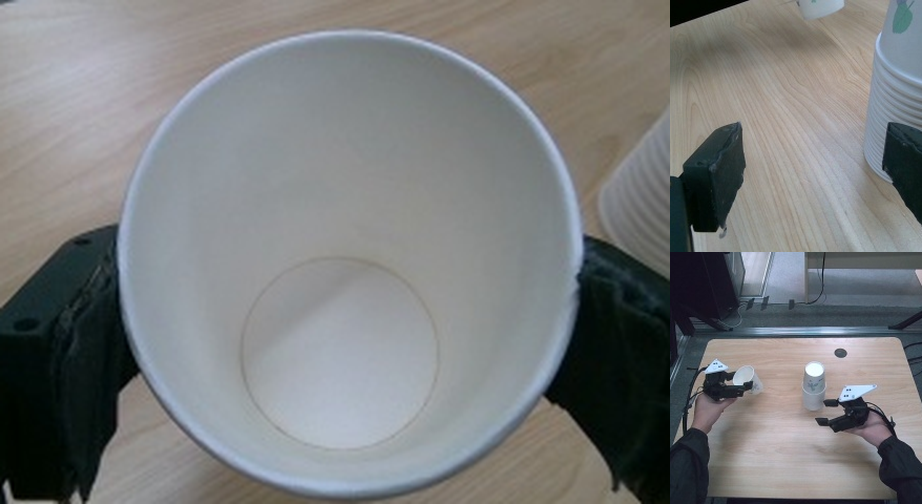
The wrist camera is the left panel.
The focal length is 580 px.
Width-wise, the single paper cup @ (x=347, y=266) comes in at 6.9cm.
The estimated depth of the single paper cup @ (x=347, y=266) from the camera is 14.9cm.
